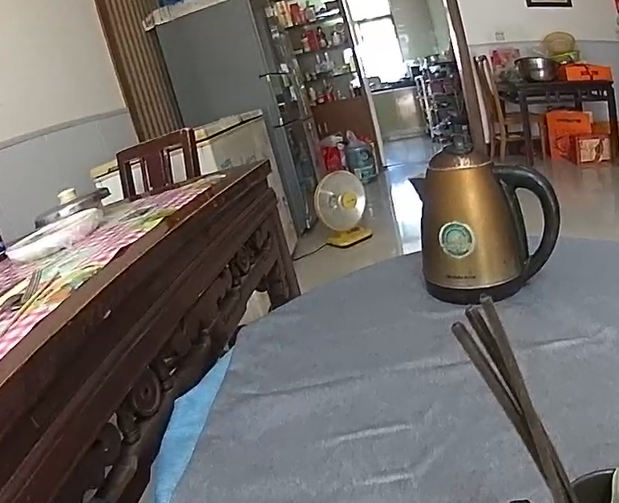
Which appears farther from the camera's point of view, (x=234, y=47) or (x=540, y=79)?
(x=540, y=79)

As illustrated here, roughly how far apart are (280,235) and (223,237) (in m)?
0.343

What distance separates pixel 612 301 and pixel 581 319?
0.076 metres

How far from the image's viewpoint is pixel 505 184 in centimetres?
65.7

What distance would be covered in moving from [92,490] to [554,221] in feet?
2.201

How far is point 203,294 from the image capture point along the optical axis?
0.739 m

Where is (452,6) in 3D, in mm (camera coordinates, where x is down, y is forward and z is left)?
(-2438, 4213, -1333)

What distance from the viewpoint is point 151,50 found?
2910 millimetres

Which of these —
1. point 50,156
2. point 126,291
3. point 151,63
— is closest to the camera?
point 126,291

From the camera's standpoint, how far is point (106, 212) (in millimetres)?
1062

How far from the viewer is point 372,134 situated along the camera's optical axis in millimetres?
4721

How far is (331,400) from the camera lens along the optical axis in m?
0.546

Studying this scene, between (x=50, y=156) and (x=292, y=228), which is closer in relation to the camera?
(x=50, y=156)

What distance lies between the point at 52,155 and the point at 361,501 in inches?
77.71

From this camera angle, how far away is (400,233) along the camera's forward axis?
117.31 inches

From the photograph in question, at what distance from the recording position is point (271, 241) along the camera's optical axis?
3.681 feet

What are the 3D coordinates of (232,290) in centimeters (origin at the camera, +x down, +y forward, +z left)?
(6.8, 88.5, 14.0)

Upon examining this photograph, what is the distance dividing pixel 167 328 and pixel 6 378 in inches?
11.19

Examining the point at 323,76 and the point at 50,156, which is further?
the point at 323,76

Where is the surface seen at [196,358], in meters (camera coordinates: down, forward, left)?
(0.151, 0.689, 0.164)

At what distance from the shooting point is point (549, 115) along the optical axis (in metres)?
3.921

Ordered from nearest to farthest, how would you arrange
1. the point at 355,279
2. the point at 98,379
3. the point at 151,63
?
the point at 98,379 < the point at 355,279 < the point at 151,63

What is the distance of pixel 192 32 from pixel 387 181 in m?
2.142
